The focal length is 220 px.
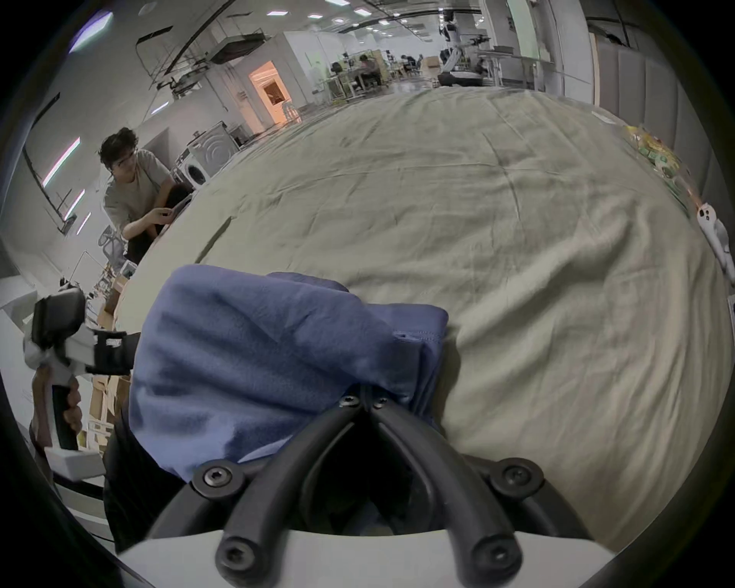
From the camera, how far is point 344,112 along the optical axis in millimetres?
549

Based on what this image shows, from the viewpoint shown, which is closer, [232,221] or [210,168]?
[232,221]

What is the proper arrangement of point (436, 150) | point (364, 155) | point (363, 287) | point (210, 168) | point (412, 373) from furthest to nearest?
point (210, 168), point (364, 155), point (436, 150), point (363, 287), point (412, 373)

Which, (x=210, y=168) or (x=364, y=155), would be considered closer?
(x=364, y=155)

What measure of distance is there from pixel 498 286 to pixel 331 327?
0.336 ft

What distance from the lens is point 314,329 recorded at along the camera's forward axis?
0.336 feet

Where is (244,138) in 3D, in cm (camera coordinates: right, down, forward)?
(-393.5, -497.0, 498.0)

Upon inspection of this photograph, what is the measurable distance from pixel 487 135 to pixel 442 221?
21.1cm

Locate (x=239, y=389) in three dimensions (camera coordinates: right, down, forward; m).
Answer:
(-0.078, 0.058, 0.109)

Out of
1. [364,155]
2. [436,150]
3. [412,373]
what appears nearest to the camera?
[412,373]

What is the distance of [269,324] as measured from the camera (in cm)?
10.6

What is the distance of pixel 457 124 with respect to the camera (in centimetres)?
26.4

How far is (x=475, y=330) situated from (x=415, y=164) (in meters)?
0.20

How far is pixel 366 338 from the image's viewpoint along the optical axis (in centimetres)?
9.8

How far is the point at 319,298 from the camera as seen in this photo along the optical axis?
106mm

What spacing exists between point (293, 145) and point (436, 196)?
0.48m

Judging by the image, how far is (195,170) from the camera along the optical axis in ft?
5.75

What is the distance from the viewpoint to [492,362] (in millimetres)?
102

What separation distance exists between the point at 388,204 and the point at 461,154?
0.12 metres

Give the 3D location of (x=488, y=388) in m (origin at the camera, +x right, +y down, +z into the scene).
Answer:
(0.063, 0.049, 0.096)

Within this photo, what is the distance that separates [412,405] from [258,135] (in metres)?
7.94

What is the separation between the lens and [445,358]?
0.11 metres

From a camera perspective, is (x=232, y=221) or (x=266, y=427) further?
(x=232, y=221)
